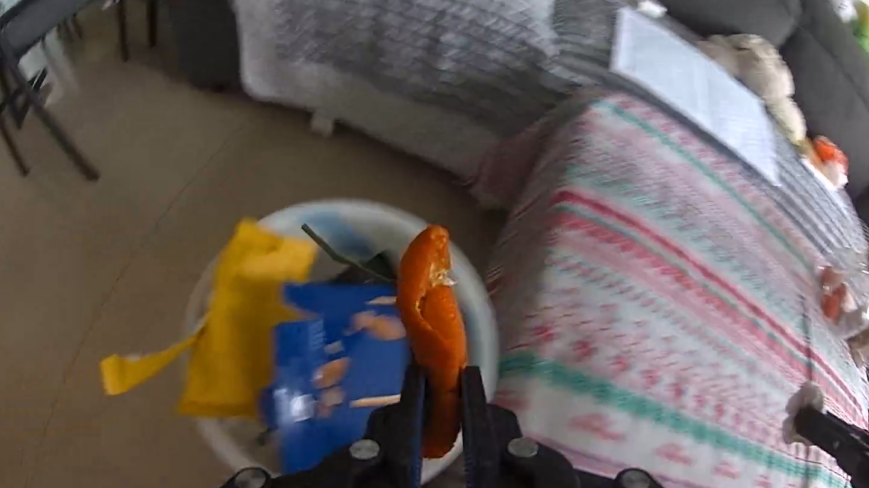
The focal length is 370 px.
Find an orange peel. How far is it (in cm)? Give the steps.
Position in the image: (433, 322)
Edges: (409, 345), (466, 335)
Size in the image = √((466 - 409)² + (345 - 335)²) = 58 px
Physical size ≈ 1.9 cm
Distance = focal length · physical size / size in the image = 370 · 1.9 / 58 = 12.1 cm
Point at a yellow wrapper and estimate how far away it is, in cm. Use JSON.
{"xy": [241, 316], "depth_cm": 17.8}
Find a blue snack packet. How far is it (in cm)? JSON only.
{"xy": [337, 370], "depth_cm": 18.1}
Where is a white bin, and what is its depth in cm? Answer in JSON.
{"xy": [488, 329], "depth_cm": 21.9}
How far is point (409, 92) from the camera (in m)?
0.495
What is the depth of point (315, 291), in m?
0.184
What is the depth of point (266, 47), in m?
0.483
